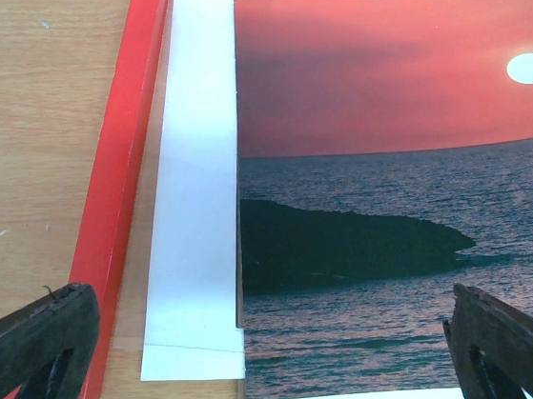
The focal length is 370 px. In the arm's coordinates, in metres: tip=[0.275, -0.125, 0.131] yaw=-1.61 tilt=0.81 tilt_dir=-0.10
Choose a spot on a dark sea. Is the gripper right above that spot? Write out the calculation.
Dark sea: pixel (371, 337)
Where the gripper would land: (258, 312)
Gap right in the picture ≈ 0.064 m
Gap up in the picture ≈ -0.013 m
Picture right, in the arm's axes = (cos(yaw), sin(yaw)) = (cos(-1.61), sin(-1.61)) = (-0.039, -0.999)
Picture up, in the arm's axes = (-sin(yaw), cos(yaw)) = (0.999, -0.039)
Move = gap right × picture right + gap up × picture up = 0.064 × (-0.039, -0.999) + (-0.013) × (0.999, -0.039) = (-0.015, -0.063) m
New position = tip + move = (0.275, -0.125) + (-0.015, -0.063) = (0.260, -0.188) m
Length of the move = √((-0.015)² + (-0.063)²) = 0.065 m
Lined up (within 0.02 m)? 0.065 ≥ 0.02, so no
